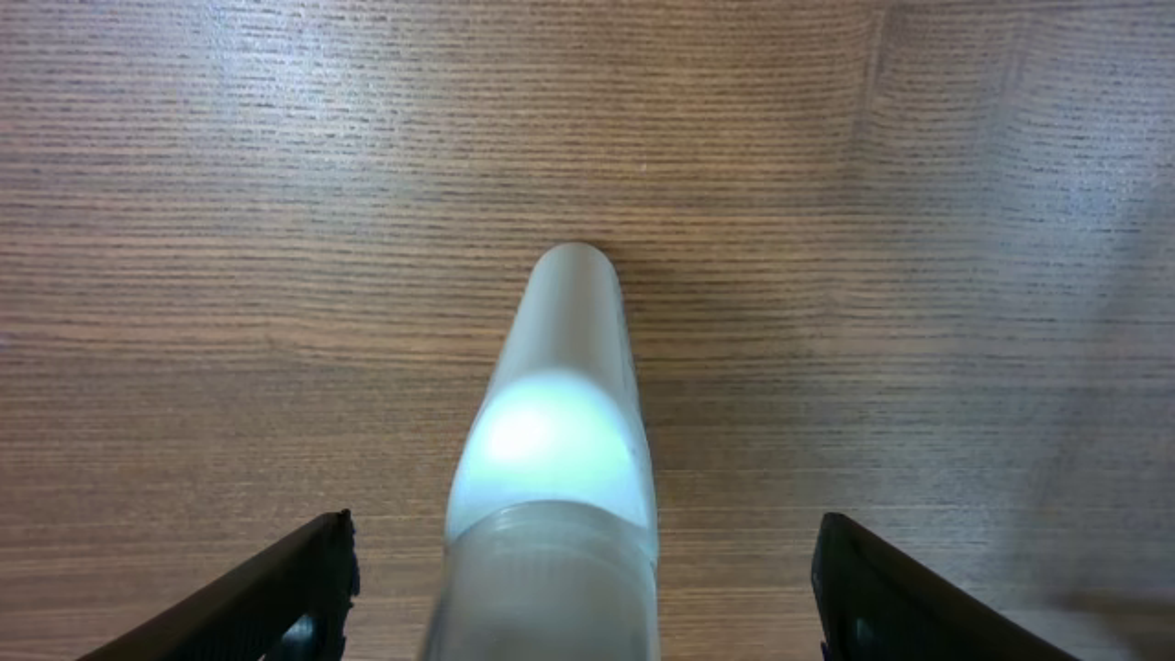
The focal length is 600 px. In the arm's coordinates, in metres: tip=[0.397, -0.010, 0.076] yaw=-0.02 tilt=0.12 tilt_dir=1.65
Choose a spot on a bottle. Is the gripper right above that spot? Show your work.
Bottle: pixel (548, 597)
Where the gripper would land: (591, 348)
Error right in the picture ≈ -0.003 m
Error up in the picture ≈ 0.013 m (as if seen from straight overhead; perspective puts the point's pixel below the landing spot)
Picture right, in the arm's axes = (cos(yaw), sin(yaw)) = (cos(-0.02), sin(-0.02)) = (1.000, -0.020)
Picture up, in the arm's axes = (-sin(yaw), cos(yaw)) = (0.020, 1.000)
Move = error right * picture right + error up * picture up = -0.003 * (1.000, -0.020) + 0.013 * (0.020, 1.000) = (-0.003, 0.013) m
Goal = tip + move = (0.397, -0.010) + (-0.003, 0.013) = (0.394, 0.003) m
Distance to move = sqrt((-0.003)^2 + 0.013^2) = 0.013 m
Lined up (within 0.02 m)? 0.013 < 0.02, so yes
